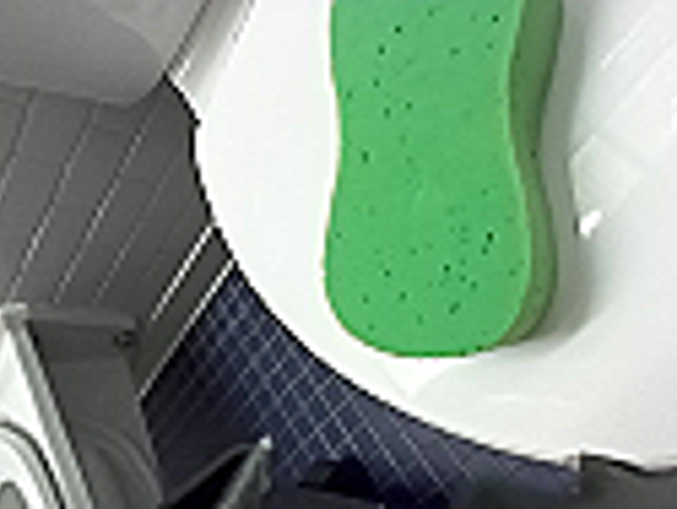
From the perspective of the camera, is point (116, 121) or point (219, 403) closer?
point (116, 121)

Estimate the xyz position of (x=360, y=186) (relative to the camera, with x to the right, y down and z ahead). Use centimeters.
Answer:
(1.3, -4.0, 28.3)

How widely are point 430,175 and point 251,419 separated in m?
0.91

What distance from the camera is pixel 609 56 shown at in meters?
0.24

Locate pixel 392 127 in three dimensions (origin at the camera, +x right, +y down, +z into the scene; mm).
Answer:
(31, -71, 266)

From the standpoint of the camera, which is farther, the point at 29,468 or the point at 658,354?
the point at 29,468

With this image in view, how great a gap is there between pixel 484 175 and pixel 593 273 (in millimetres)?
81

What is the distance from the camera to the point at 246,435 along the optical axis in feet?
3.40

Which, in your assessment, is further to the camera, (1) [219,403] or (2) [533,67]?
(1) [219,403]

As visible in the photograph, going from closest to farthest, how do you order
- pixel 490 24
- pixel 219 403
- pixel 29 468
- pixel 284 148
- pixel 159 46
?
pixel 490 24
pixel 284 148
pixel 159 46
pixel 29 468
pixel 219 403

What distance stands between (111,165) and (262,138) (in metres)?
0.47

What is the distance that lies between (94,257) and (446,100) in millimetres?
840

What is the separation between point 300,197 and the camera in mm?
404

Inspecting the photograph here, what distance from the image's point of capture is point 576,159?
254 mm

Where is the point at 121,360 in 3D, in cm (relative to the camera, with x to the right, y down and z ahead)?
(-49.8, 24.4, 108.6)

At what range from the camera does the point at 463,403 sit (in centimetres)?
30.2

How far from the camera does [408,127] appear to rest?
261 mm

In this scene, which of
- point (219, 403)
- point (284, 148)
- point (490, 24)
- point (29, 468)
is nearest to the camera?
point (490, 24)

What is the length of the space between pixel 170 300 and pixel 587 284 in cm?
100.8

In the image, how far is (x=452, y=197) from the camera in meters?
0.26

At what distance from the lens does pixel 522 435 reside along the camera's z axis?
281 millimetres

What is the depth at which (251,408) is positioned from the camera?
1.04 m

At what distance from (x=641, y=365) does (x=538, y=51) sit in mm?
173
